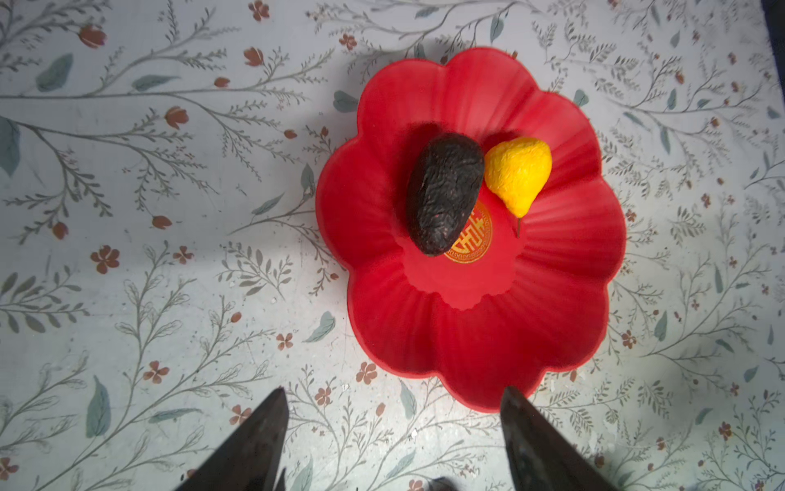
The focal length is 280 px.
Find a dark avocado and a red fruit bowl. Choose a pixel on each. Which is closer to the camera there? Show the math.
Dark avocado: at (445, 181), depth: about 19.6 cm
Red fruit bowl: at (489, 314), depth: about 24.6 cm
Compare the depths: 19.6 < 24.6
Closer: dark avocado
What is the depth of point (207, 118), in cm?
21.1
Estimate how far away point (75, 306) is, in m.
0.18
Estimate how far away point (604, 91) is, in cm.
31.8
